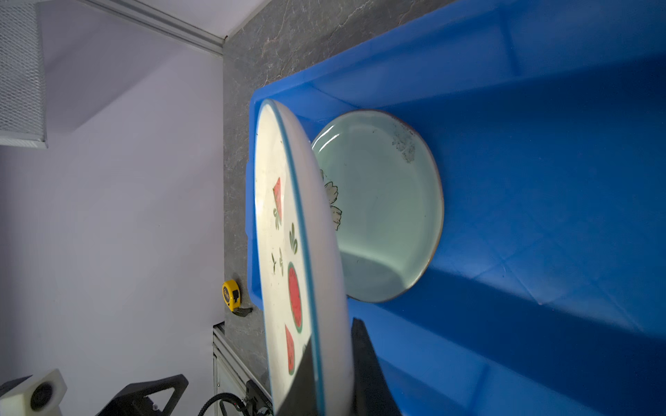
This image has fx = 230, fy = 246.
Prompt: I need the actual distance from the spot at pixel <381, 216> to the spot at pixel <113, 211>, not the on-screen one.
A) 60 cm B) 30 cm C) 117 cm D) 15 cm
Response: A) 60 cm

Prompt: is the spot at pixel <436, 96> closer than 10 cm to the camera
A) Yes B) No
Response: B) No

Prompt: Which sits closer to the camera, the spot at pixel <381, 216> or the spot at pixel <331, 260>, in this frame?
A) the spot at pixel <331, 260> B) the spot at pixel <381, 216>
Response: A) the spot at pixel <331, 260>

